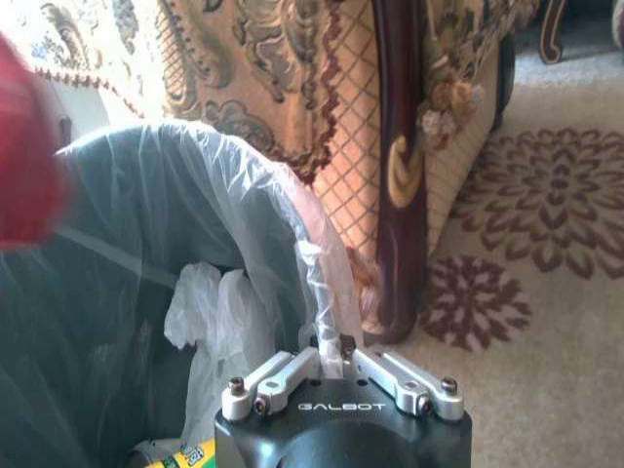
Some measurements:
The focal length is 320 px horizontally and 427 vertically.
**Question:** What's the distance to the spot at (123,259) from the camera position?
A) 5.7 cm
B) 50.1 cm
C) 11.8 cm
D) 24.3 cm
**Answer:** D

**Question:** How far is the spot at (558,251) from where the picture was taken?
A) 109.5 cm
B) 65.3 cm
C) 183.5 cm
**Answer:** B

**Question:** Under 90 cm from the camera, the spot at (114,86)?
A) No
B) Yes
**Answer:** B

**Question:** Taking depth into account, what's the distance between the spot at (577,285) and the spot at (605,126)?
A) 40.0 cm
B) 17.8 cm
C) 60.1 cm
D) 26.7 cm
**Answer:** C

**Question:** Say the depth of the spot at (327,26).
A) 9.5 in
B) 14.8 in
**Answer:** A

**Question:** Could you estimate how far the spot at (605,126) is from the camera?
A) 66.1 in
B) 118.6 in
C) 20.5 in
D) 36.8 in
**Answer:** D

